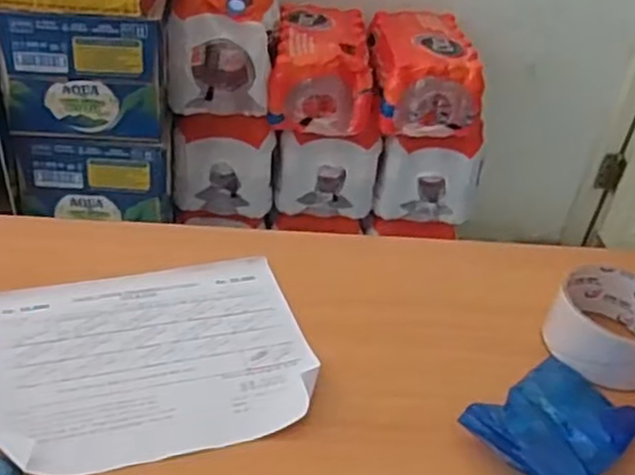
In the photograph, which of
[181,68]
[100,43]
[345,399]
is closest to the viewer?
[345,399]

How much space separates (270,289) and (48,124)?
854 millimetres

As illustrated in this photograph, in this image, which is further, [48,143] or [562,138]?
[562,138]

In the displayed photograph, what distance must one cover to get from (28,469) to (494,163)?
5.374ft

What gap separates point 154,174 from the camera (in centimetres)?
129.1

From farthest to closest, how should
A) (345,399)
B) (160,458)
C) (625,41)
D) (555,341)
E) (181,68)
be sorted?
1. (625,41)
2. (181,68)
3. (555,341)
4. (345,399)
5. (160,458)

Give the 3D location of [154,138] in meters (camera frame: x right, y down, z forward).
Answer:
(-0.294, -0.177, 1.259)

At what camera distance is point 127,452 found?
414 mm

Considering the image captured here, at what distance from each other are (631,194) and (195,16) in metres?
1.143

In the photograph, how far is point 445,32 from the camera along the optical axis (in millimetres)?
1492

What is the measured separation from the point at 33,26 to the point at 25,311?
808 mm

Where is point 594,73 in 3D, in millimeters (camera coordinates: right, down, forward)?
(647, -388, 1740)

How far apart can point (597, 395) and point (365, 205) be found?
41.28 inches

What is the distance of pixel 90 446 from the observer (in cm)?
41.1

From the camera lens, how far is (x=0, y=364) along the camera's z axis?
17.82 inches

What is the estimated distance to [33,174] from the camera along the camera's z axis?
1.292 m

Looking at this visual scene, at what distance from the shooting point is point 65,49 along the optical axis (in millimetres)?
1166

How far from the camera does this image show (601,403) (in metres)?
0.486

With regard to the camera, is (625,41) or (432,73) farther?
(625,41)

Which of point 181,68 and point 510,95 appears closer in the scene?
point 181,68

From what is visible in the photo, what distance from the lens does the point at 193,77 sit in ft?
4.290

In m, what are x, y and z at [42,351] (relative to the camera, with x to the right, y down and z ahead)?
(-0.185, 0.077, 0.467)

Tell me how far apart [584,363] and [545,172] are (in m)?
1.418
